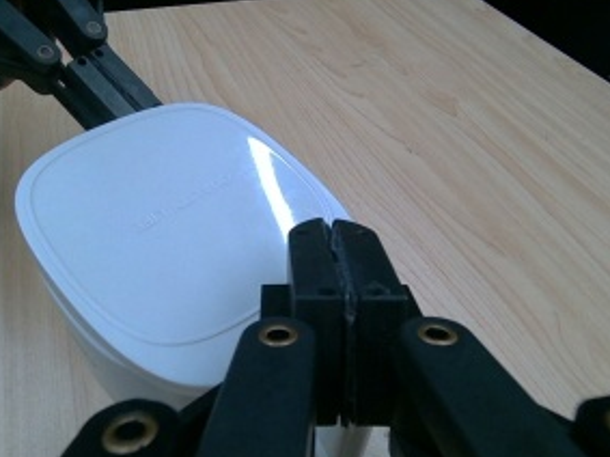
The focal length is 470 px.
1. Can you tell how far the spot at pixel (552, 100) is from the camera?
41.5 cm
2. Can you tell how far the spot at pixel (423, 130) is from the camera?
36.4 cm
3. Can you tell how far the spot at pixel (574, 35) is from the camera?
149.8 cm
